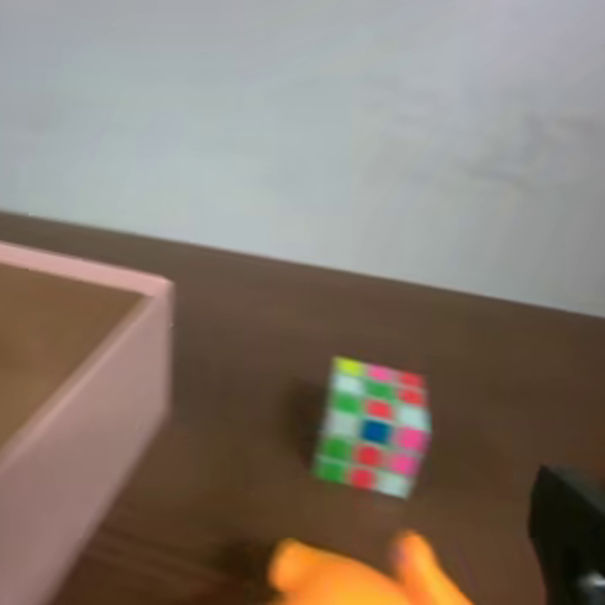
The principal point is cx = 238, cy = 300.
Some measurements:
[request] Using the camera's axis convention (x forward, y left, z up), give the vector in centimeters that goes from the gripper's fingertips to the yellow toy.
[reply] (12.2, -3.1, -7.6)
